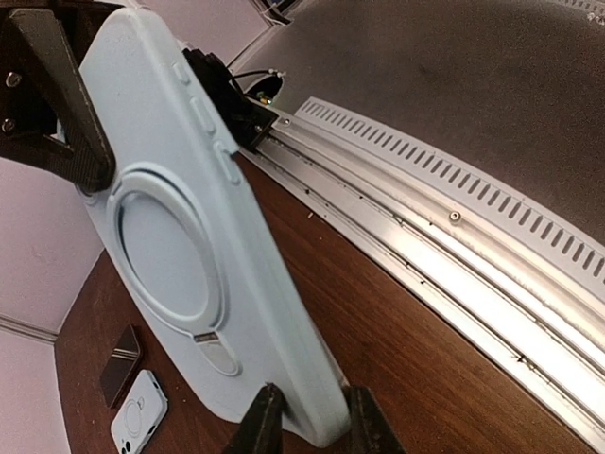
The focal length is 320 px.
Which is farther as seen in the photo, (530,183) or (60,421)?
(60,421)

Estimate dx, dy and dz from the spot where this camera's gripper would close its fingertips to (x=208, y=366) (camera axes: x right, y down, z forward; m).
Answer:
(-0.040, -0.004, 0.016)

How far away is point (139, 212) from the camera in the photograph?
91mm

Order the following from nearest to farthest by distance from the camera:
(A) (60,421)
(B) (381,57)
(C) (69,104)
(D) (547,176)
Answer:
(C) (69,104) < (D) (547,176) < (B) (381,57) < (A) (60,421)

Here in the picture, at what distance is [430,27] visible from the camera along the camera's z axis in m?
0.37

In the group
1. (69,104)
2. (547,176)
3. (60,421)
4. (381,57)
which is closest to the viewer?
(69,104)

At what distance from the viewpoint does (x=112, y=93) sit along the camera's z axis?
0.08m

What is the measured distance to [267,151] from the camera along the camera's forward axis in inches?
16.92

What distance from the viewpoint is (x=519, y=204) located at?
9.20 inches

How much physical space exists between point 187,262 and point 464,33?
0.45 metres

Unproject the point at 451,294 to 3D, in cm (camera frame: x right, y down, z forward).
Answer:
(11.4, 4.7, 24.0)

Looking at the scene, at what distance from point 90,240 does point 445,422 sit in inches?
30.68

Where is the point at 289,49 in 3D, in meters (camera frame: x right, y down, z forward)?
(-0.041, -0.354, 0.532)

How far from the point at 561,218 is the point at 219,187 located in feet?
0.87

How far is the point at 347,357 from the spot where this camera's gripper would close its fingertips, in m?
0.18

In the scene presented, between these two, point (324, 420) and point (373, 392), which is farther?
point (373, 392)

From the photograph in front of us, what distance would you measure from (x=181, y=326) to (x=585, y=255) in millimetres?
277

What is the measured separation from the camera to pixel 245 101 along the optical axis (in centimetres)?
47.4

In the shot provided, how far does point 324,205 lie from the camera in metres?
0.35

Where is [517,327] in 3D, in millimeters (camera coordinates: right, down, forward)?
(157, 69, 201)

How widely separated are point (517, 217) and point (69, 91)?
29.9 cm

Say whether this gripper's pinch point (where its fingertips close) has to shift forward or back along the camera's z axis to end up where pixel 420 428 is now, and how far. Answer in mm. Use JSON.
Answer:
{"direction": "forward", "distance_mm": 115}

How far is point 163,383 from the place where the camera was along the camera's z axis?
36.3 cm

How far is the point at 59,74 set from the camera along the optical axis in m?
0.07

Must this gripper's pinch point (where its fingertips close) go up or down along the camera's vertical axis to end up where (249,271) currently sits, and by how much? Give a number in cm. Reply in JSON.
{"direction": "up", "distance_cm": 4.4}

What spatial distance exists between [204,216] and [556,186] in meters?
0.28

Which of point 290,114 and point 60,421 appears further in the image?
point 60,421
